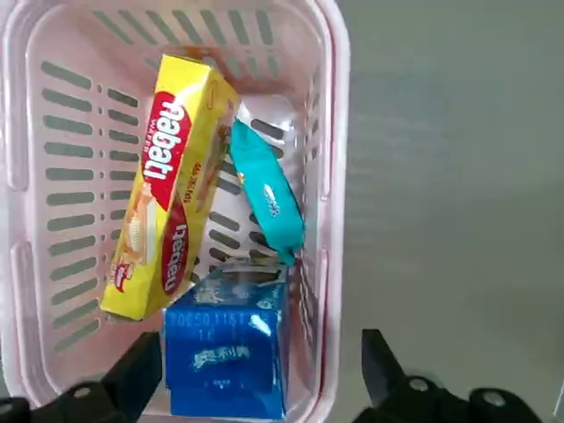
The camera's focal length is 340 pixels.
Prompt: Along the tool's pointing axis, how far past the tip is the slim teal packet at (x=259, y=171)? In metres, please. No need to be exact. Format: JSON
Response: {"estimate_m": 0.14}

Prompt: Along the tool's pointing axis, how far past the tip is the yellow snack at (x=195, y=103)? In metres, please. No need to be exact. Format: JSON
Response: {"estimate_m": 0.10}

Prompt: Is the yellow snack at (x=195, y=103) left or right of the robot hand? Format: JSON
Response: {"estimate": "left"}

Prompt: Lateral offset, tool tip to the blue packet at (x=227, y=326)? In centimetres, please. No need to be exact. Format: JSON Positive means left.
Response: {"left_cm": 2}

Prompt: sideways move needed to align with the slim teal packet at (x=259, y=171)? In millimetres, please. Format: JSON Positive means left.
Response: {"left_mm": 12}

